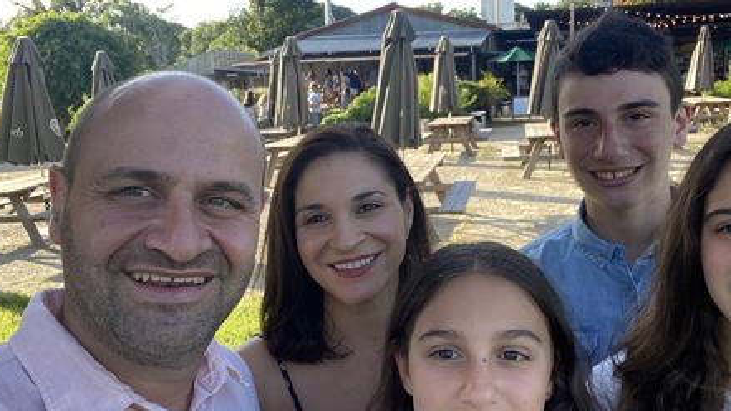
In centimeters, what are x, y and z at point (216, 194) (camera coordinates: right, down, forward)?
(-33, -2, 154)

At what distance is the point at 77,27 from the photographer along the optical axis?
2693cm

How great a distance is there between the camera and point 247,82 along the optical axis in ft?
131

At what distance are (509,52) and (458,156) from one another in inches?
557

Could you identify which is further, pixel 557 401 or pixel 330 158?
pixel 330 158

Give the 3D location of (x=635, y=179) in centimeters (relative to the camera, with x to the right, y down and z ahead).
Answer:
(85, -8, 210)

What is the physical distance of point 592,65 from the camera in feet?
6.97

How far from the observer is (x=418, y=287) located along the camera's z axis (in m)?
1.83

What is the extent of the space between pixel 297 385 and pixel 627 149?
126 centimetres

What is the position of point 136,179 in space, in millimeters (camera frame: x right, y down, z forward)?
(-484, -55, 1479)

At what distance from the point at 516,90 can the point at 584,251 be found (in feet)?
96.5

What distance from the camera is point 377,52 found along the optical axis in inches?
1187

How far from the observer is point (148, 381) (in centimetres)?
157

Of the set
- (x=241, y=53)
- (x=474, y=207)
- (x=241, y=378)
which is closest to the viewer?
(x=241, y=378)

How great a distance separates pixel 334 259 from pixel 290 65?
39.8ft

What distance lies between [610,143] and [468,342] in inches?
33.3

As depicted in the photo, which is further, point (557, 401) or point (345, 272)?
point (345, 272)

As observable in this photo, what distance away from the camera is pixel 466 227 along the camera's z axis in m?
8.92

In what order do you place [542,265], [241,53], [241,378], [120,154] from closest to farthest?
[120,154] → [241,378] → [542,265] → [241,53]

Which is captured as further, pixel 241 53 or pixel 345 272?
pixel 241 53

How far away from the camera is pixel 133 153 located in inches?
58.7

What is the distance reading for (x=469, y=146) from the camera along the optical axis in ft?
51.8

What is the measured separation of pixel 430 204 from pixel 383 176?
25.9 ft
